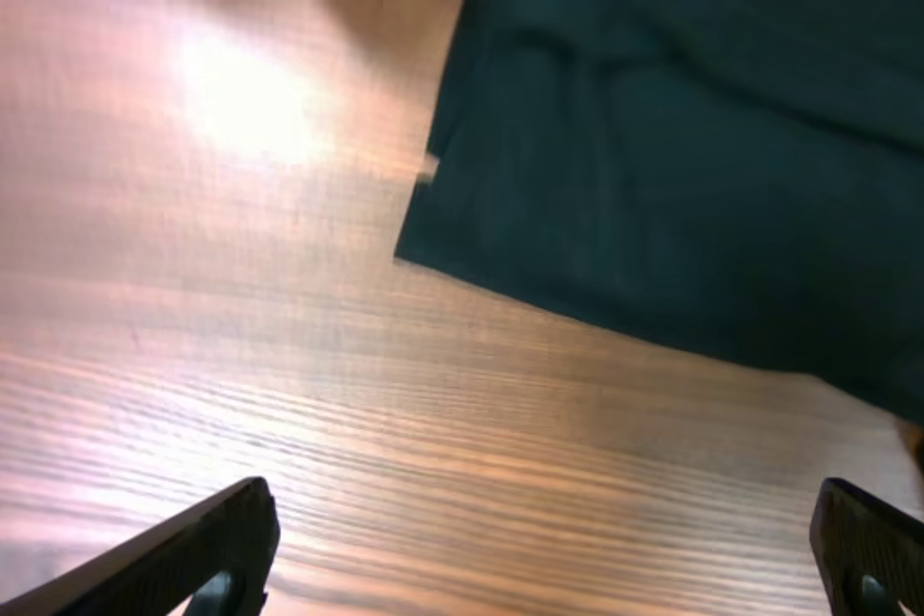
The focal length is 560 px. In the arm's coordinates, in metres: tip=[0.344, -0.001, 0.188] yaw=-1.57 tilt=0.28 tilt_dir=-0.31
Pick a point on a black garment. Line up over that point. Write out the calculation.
Black garment: at (770, 180)
Going straight down, the gripper lands at: (512, 302)
Offset right in the image ~ 0.134 m
Offset up in the image ~ 0.065 m
Image right, in the arm's axes = (cos(yaw), sin(yaw)) = (cos(-1.57), sin(-1.57)) = (0.001, -1.000)
Image up, in the arm's axes = (-sin(yaw), cos(yaw)) = (1.000, 0.001)
Move = offset right * image right + offset up * image up = 0.134 * (0.001, -1.000) + 0.065 * (1.000, 0.001) = (0.065, -0.134) m
Target = tip + move = (0.344, -0.001) + (0.065, -0.134) = (0.409, -0.135) m
Length of the move = sqrt(0.065**2 + (-0.134)**2) = 0.149 m
Lined up before moving (within 0.02 m)? 0.149 >= 0.02, so no
